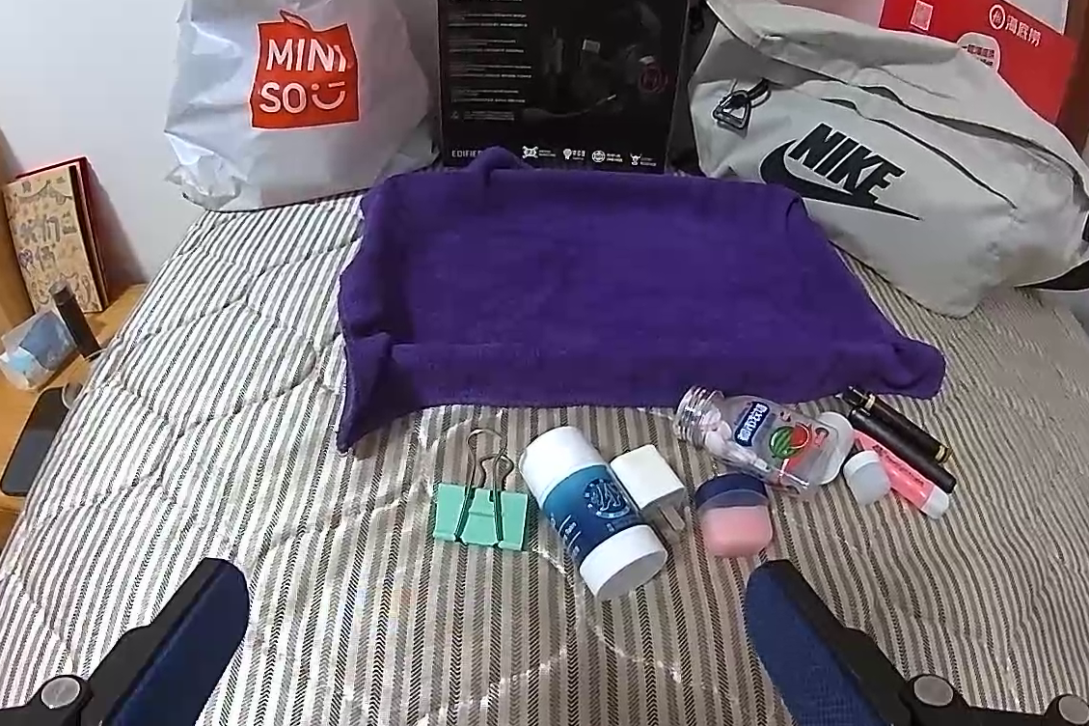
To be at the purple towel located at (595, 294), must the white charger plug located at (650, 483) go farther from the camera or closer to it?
Farther.

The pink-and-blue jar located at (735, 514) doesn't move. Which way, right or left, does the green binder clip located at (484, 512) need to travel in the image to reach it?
Right.

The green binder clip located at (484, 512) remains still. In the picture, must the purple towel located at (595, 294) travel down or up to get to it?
Down.

